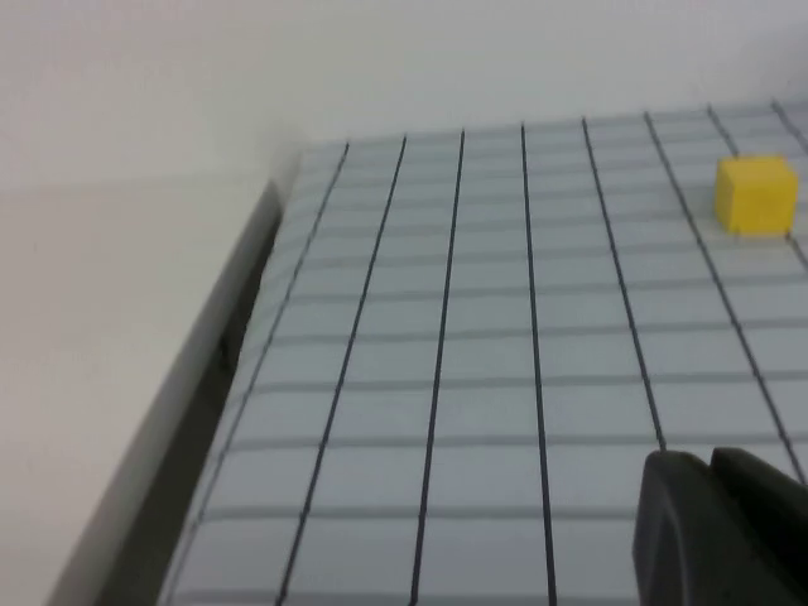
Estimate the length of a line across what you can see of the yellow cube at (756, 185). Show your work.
Physical size ≈ 4.6 cm
Opposite edges: (756, 157), (756, 234)
Size in pixels = 234 - 157 = 77 px
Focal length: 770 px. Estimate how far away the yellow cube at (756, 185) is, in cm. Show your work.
Distance = focal length * physical size / size in pixels = 770 * 4.6 / 77 = 46.0 cm
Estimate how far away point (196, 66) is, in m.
0.622
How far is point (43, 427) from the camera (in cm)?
40.8
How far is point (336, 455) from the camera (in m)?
0.338
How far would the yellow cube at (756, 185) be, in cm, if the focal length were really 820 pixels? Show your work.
Distance = focal length * physical size / size in pixels = 820 * 4.6 / 77 = 49.0 cm
